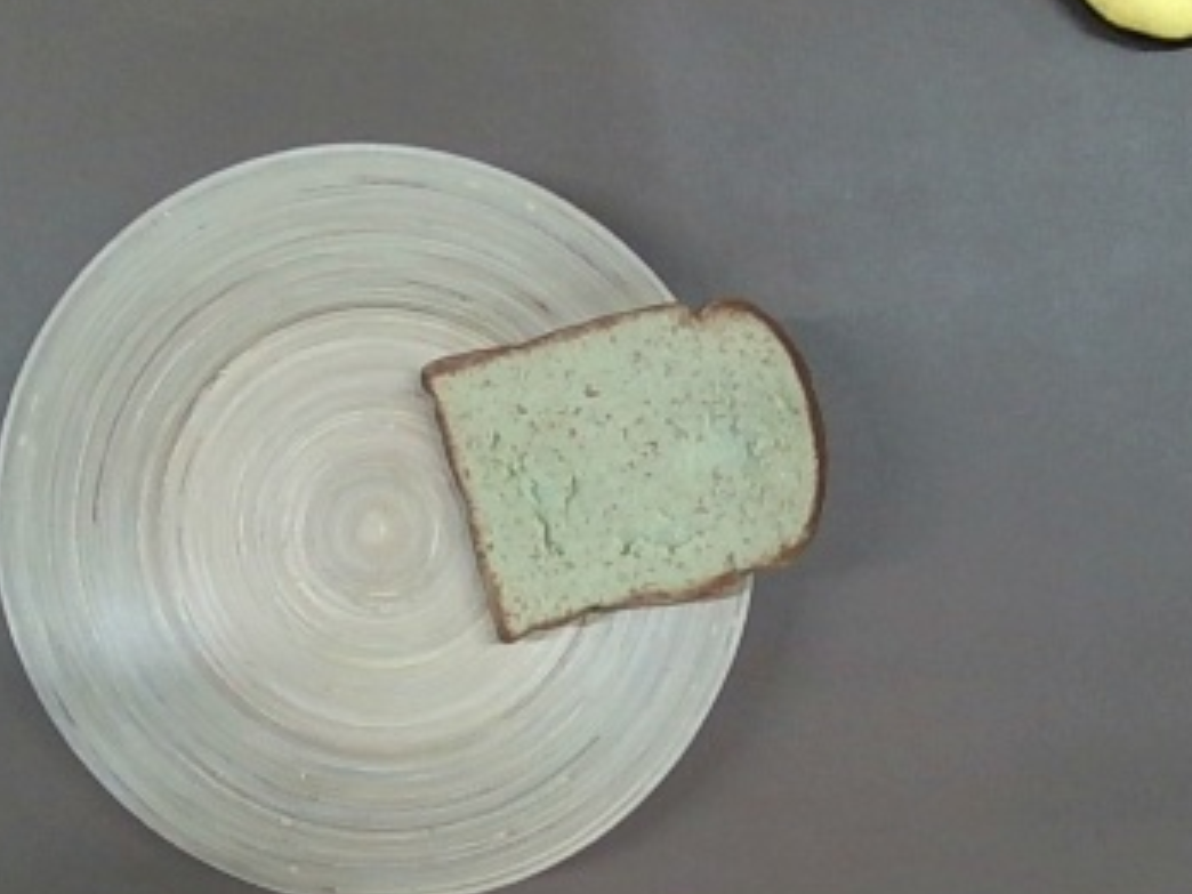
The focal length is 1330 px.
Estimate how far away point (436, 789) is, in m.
0.554
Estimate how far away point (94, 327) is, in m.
0.521
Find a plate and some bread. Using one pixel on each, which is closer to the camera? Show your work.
Plate: at (268, 525), depth ≈ 55.3 cm
Bread: at (625, 464), depth ≈ 50.2 cm
Depths: 50.2 < 55.3
Closer: bread
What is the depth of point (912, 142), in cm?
52.5
